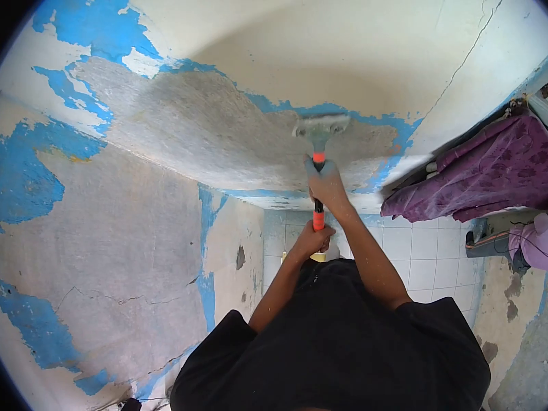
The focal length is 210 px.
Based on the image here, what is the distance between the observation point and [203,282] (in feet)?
3.167

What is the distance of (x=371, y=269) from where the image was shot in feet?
1.176

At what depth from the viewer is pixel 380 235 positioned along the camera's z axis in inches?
68.75

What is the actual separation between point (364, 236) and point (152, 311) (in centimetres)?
74.2

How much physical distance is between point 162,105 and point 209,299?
3.195 ft

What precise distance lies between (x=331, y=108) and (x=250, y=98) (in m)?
0.134

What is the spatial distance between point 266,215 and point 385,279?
1.571m

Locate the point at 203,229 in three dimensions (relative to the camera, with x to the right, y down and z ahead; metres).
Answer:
(-0.351, 0.118, 1.003)

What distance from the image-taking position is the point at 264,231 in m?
1.939

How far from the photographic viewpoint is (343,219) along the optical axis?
0.362m

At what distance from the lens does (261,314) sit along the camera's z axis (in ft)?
1.394

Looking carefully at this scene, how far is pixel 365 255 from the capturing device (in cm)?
36.1

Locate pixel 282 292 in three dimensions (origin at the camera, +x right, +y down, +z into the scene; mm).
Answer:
(17, 193, 442)

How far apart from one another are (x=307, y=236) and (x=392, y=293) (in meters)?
0.228

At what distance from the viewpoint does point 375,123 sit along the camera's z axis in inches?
13.22

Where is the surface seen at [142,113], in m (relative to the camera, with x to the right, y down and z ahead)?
(-0.266, -0.184, 0.332)

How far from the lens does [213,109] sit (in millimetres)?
345

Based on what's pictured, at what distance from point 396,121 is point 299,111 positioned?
178 mm
